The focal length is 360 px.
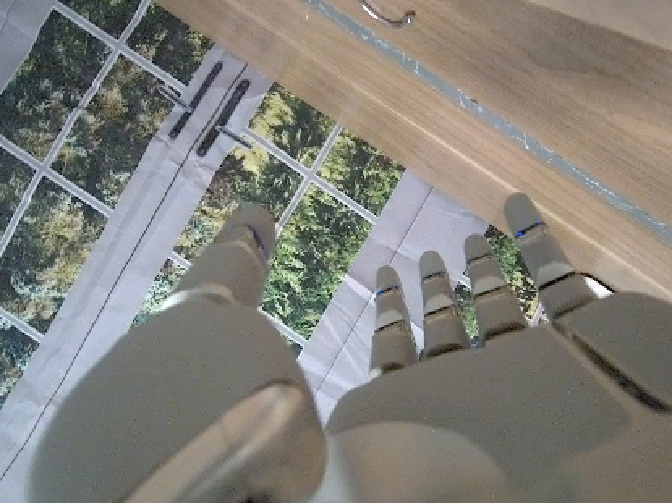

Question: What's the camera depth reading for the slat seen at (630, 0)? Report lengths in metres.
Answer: 0.108 meters

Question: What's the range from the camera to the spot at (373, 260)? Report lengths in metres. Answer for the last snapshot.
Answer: 0.537 meters

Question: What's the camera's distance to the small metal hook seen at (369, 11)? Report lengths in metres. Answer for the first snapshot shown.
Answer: 0.225 meters

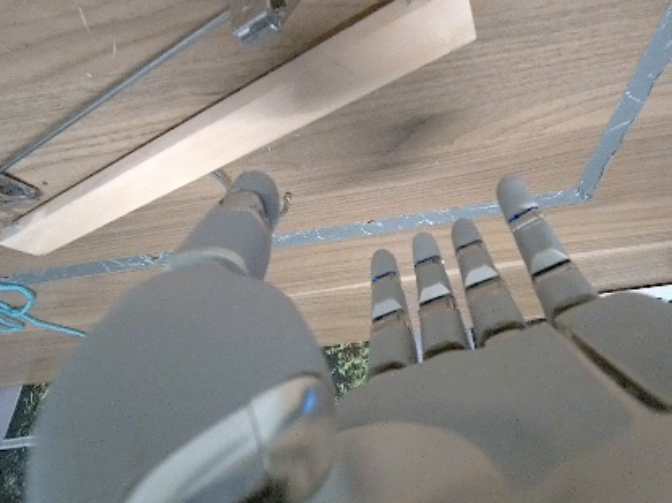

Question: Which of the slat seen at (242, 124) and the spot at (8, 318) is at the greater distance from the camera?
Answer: the spot at (8, 318)

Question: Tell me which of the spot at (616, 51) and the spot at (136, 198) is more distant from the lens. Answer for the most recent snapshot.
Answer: the spot at (136, 198)

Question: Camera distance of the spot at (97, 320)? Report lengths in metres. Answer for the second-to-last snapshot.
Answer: 0.575 meters

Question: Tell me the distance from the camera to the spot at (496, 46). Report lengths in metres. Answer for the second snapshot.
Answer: 0.190 meters

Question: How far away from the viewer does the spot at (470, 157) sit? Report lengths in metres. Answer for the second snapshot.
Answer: 0.253 meters

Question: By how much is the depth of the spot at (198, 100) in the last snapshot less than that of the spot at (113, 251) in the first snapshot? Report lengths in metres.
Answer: 0.352 meters

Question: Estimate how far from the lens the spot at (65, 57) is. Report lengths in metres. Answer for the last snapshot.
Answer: 0.204 meters

